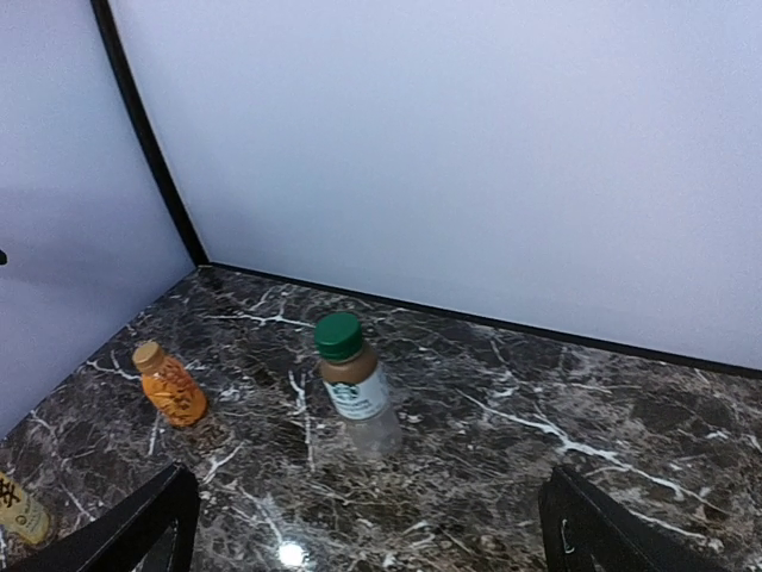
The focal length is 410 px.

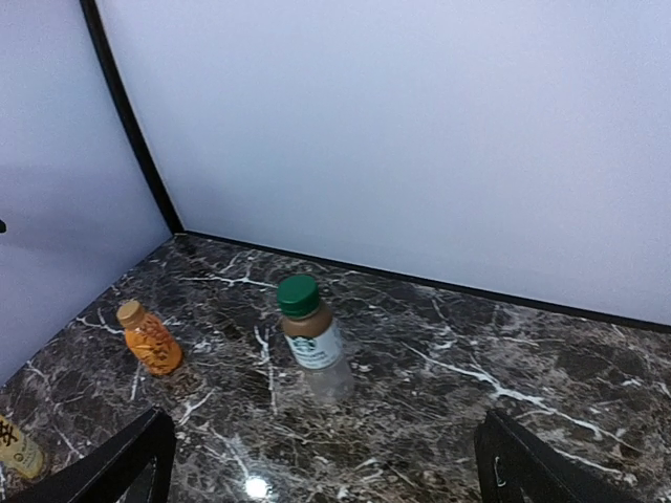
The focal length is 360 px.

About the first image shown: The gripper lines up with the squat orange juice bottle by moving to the left.
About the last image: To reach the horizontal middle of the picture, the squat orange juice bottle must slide right.
